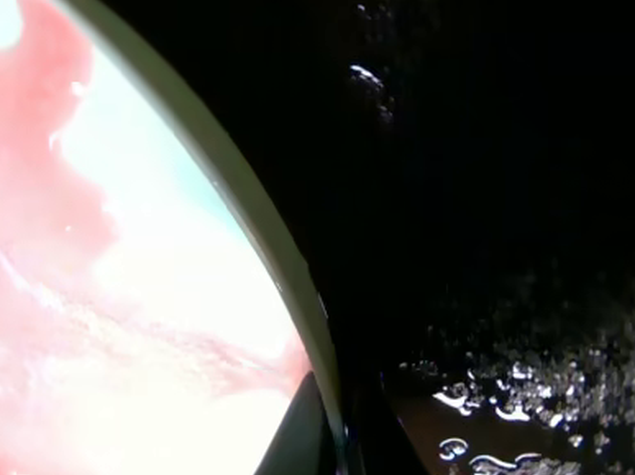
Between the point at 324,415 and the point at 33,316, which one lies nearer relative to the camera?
the point at 324,415

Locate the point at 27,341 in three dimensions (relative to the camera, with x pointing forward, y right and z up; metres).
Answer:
(0.115, -0.062, -0.022)

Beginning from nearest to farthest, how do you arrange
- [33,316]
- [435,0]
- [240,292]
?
[435,0], [240,292], [33,316]

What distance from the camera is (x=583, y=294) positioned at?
79mm

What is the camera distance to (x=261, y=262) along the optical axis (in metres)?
0.087

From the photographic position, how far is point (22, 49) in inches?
3.36

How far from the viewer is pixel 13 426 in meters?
0.130

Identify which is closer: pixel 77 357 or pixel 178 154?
pixel 178 154

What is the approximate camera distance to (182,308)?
9.7 centimetres

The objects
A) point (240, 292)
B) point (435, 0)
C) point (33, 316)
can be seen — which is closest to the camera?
point (435, 0)

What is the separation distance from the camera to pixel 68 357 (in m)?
0.113

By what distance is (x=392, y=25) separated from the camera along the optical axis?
0.071 meters

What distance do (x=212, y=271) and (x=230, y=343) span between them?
14mm

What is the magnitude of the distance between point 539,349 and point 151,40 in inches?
3.07

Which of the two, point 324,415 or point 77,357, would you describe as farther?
point 77,357

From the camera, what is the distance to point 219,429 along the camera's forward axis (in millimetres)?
107

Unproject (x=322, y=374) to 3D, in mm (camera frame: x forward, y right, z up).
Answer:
(85, 1, -21)

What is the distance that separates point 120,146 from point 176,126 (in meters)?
0.011

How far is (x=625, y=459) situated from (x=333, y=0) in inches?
3.44

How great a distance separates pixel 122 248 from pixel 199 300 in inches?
0.66

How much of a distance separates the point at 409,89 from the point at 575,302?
41 millimetres

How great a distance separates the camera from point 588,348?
83 millimetres

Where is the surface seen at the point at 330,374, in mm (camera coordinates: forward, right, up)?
(86, 2, -22)
